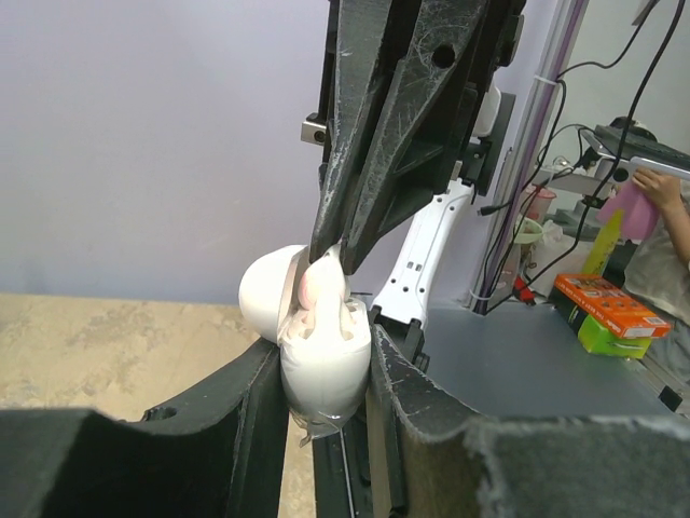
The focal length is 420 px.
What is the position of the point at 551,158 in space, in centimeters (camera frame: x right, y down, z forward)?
(35.9, -18.7, 75.1)

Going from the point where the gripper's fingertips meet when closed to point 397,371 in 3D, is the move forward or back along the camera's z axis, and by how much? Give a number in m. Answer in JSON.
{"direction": "back", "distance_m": 0.051}

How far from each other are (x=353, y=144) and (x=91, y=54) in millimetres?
612

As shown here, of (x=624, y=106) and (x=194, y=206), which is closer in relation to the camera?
(x=194, y=206)

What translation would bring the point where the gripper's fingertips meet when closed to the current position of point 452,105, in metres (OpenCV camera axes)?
(0.048, -0.087, 0.020)

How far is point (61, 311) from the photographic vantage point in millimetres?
639

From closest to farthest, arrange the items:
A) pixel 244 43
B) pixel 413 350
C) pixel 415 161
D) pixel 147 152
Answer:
1. pixel 415 161
2. pixel 413 350
3. pixel 244 43
4. pixel 147 152

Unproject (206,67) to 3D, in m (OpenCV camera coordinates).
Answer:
(-0.207, -0.278, 0.594)

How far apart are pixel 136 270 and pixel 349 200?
0.686 m

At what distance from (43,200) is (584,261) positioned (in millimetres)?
995

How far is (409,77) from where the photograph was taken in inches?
5.62

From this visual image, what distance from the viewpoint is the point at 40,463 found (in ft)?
0.102

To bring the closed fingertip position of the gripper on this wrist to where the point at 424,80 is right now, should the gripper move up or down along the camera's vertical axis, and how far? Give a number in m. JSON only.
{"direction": "up", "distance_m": 0.086}

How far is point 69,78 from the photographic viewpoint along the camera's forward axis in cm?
58.0

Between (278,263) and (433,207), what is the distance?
0.407 metres

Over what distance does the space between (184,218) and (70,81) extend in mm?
242

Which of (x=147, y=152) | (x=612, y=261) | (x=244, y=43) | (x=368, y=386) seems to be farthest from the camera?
(x=612, y=261)

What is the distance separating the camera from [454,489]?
0.038 metres

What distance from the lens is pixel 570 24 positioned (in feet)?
1.966

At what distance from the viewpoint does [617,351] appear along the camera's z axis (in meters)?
0.722

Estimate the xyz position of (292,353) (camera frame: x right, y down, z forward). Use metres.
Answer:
(-0.015, 0.023, 0.105)

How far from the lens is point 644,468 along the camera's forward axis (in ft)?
0.103

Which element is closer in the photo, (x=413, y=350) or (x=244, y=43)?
(x=413, y=350)

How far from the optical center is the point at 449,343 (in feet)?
2.307

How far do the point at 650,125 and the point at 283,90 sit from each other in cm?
74.1

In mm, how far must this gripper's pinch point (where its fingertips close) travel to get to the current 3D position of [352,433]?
415
